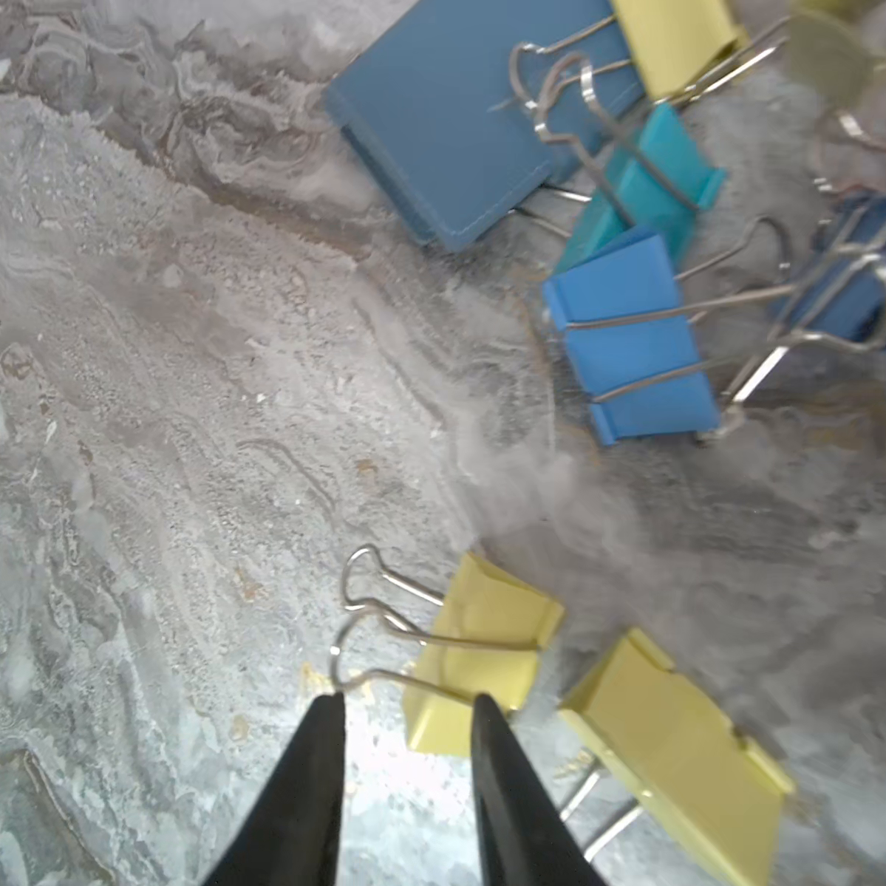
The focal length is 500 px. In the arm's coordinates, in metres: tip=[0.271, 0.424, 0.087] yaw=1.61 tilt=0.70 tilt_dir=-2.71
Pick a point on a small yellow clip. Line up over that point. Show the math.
Small yellow clip: at (483, 660)
Spot straight below the gripper: (461, 661)
Gap right in the image ≈ 0.006 m
Gap up in the image ≈ 0.000 m
Image right, in the arm's axes = (cos(yaw), sin(yaw)) = (cos(1.61), sin(1.61)) = (-0.039, 0.999)
Image up, in the arm's axes = (-sin(yaw), cos(yaw)) = (-0.999, -0.039)
Move = gap right × image right + gap up × image up = 0.006 × (-0.039, 0.999) + 0.000 × (-0.999, -0.039) = (0.000, 0.006) m
Target = tip + move = (0.271, 0.424) + (0.000, 0.006) = (0.271, 0.430) m
Distance to move = √(0.000² + 0.006²) = 0.006 m
Already lined up (within 0.02 m)? 0.006 < 0.02, so yes
